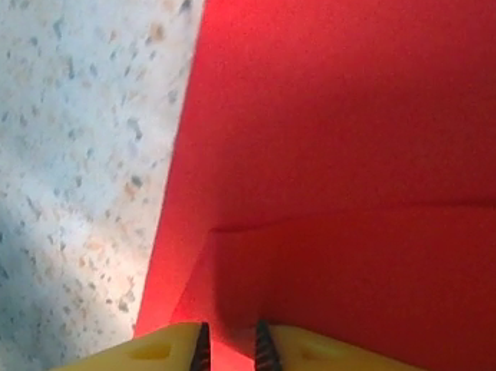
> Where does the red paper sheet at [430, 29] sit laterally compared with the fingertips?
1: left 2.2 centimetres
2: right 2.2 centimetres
2
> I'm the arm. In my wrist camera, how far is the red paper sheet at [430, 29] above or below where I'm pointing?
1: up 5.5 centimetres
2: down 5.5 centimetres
1
